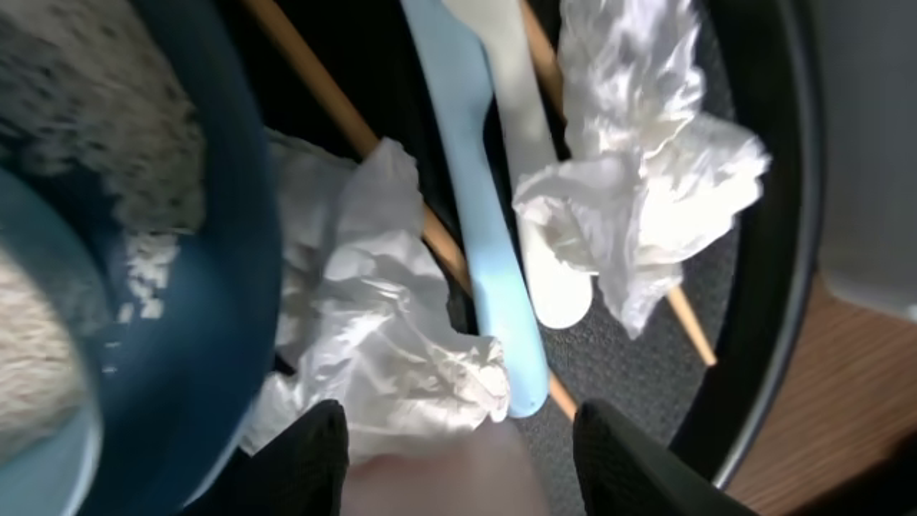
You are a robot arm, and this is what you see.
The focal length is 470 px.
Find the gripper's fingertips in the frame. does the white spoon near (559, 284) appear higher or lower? In the frame, the white spoon near (559, 284) appears higher than the gripper's fingertips.
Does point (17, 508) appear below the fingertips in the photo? Yes.
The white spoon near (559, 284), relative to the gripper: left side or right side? The white spoon near (559, 284) lies to the gripper's right.
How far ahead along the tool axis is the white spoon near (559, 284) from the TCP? Depth-wise, along the approach, the white spoon near (559, 284) lies in front of the fingers by 6.3 centimeters.
